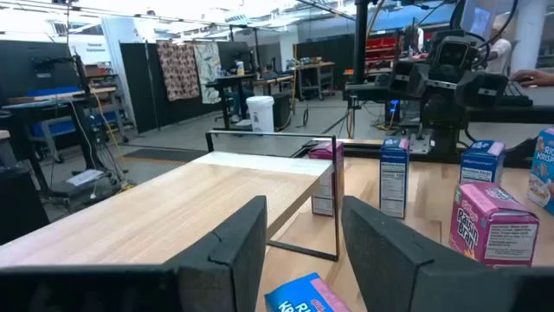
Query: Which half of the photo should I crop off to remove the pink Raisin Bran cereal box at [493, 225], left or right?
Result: right
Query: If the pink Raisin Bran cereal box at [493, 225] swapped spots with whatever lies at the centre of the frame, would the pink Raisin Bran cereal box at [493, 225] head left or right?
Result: left
